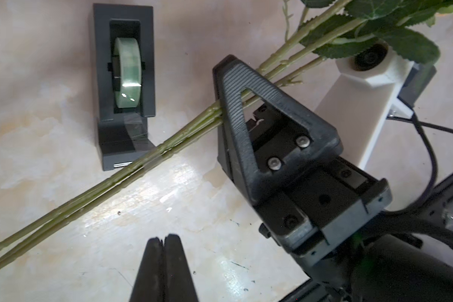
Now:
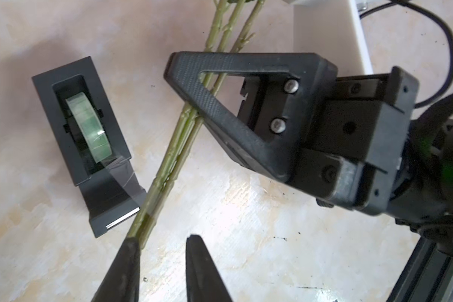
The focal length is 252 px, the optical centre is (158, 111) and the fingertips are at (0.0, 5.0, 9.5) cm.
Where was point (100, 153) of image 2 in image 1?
[128, 101]
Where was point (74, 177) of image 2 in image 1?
[102, 114]
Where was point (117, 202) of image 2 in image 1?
[125, 149]
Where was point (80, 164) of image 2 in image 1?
[111, 104]
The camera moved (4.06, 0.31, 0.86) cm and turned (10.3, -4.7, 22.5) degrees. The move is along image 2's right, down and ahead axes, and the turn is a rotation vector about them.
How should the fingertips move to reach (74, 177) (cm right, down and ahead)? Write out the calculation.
Same point in image 1: (102, 114)
Lens distortion: small
Without the rotation = (102, 114) rotated by (-10.3, 4.7, -22.5) degrees = (136, 176)
Parallax in x = 136 − 74 = 62 px
Pixels from centre = 136 − 158 = -22 px
Depth = (focal length × move right − pixels from centre × move ahead) ÷ parallax = (252 × 4.06 − (-22) × 0.86) ÷ 62 = (1023.12 − (-18.92)) ÷ 62 = 1042.04 ÷ 62 = 16.8 cm
Right of the camera ≈ -5.6 cm
Down from the camera ≈ 4.2 cm
Offset = (right, down, depth) − fingertips = (-5.6, 4.2, 16.8) − (0.0, 5.0, 9.5) = (-5.6, -0.8, 7.3) cm
Is that point where the fingertips would close? no
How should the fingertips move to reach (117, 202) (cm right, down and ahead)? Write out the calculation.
Same point in image 1: (125, 149)
Lens distortion: small
Without the rotation = (125, 149) rotated by (-10.3, 4.7, -22.5) degrees = (171, 202)
Parallax in x = 171 − 117 = 54 px
Pixels from centre = 171 − 158 = 13 px
Depth = (focal length × move right − pixels from centre × move ahead) ÷ parallax = (252 × 4.06 − 13 × 0.86) ÷ 54 = (1023.12 − 11.18) ÷ 54 = 1011.94 ÷ 54 = 18.7 cm
Right of the camera ≈ -3.1 cm
Down from the camera ≈ 6.3 cm
Offset = (right, down, depth) − fingertips = (-3.1, 6.3, 18.7) − (0.0, 5.0, 9.5) = (-3.1, 1.3, 9.2) cm
Is that point where the fingertips would close? no
